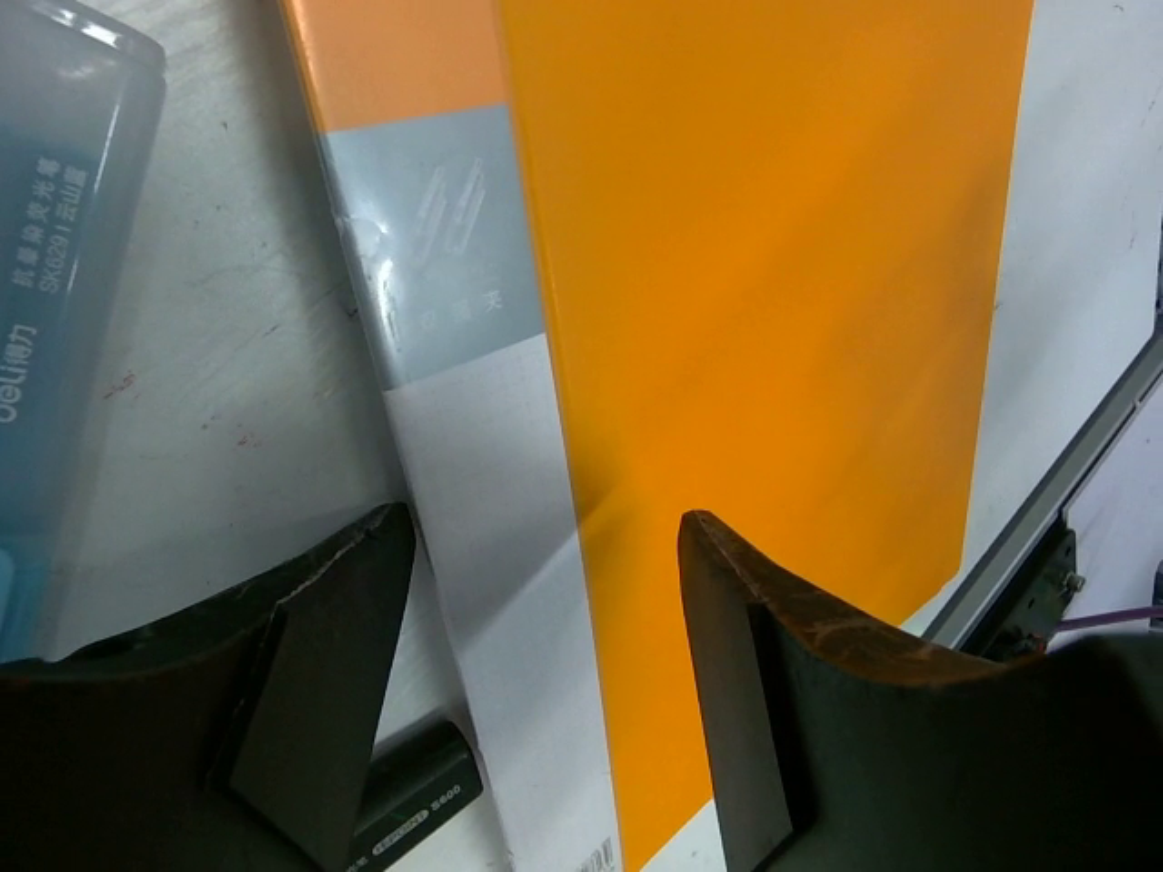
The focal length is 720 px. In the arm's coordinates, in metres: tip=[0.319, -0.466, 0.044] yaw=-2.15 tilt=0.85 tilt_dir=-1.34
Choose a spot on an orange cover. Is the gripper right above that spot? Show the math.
Orange cover: at (764, 273)
Going straight down, the gripper lands at: (526, 514)
Offset right in the image ≈ 0.076 m
Offset up in the image ≈ 0.047 m
Image right, in the arm's axes = (cos(yaw), sin(yaw)) = (cos(-2.15), sin(-2.15)) = (-0.547, -0.837)
Image up, in the arm's axes = (-sin(yaw), cos(yaw)) = (0.837, -0.547)
Move = offset right × image right + offset up × image up = 0.076 × (-0.547, -0.837) + 0.047 × (0.837, -0.547) = (-0.002, -0.089) m
Goal = tip + move = (0.319, -0.466) + (-0.002, -0.089) = (0.317, -0.555) m
Distance to move = √((-0.002)² + (-0.089)²) = 0.089 m
Lined up (within 0.02 m)? 0.089 ≥ 0.02, so no
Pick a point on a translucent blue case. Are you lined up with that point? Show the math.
Translucent blue case: at (55, 273)
Going straight down, the gripper lands at: (526, 514)
Offset right in the image ≈ -0.075 m
Offset up in the image ≈ 0.055 m
Image right, in the arm's axes = (cos(yaw), sin(yaw)) = (cos(-2.15), sin(-2.15)) = (-0.547, -0.837)
Image up, in the arm's axes = (-sin(yaw), cos(yaw)) = (0.837, -0.547)
Move = offset right × image right + offset up × image up = -0.075 × (-0.547, -0.837) + 0.055 × (0.837, -0.547) = (0.087, 0.033) m
Goal = tip + move = (0.319, -0.466) + (0.087, 0.033) = (0.406, -0.433) m
Distance to move = √(0.087² + 0.033²) = 0.093 m
Lined up (within 0.02 m)? 0.093 ≥ 0.02, so no
